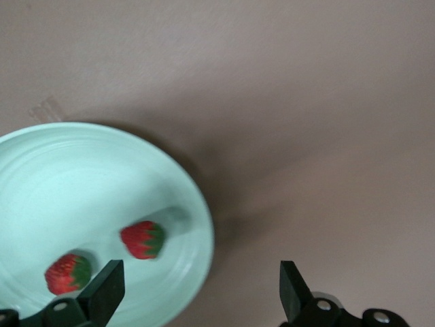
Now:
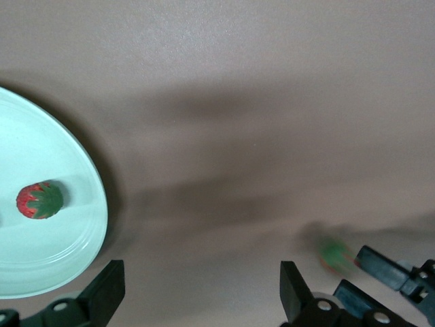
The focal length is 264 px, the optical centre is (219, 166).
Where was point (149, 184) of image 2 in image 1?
[243, 194]
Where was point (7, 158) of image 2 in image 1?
[99, 204]
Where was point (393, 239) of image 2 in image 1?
out of view
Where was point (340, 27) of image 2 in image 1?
out of view
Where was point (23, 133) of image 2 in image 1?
[112, 173]
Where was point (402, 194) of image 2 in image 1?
out of view
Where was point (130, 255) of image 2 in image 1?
[234, 275]
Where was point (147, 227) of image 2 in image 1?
[246, 241]
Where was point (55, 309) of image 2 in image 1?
on the gripper
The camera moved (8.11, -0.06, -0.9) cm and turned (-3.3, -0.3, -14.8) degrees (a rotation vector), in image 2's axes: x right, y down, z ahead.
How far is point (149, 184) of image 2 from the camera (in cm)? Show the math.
In image 1: (243, 194)
Lens distortion: small
With the camera's turn undone = (243, 194) rotated by (3.3, 0.3, 14.8) degrees = (238, 184)
Shift in x = 238 - 149 = 89 px
Pixels from centre = 238 - 219 = 19 px
Depth = (focal length * move right - pixels from centre * move ahead) / shift = (264 * 8.11 - 19 * (-0.9)) / 89 = (2141.04 - (-17.1)) / 89 = 2158.14 / 89 = 24.2 cm
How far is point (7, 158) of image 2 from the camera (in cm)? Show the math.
In image 1: (99, 204)
Lens distortion: small
With the camera's turn undone = (99, 204) rotated by (3.3, 0.3, 14.8) degrees = (97, 157)
Shift in x = 97 - 7 = 90 px
Pixels from centre = 97 - 219 = -122 px
Depth = (focal length * move right - pixels from centre * move ahead) / shift = (264 * 8.11 - (-122) * (-0.9)) / 90 = (2141.04 - 109.8) / 90 = 2031.24 / 90 = 22.6 cm
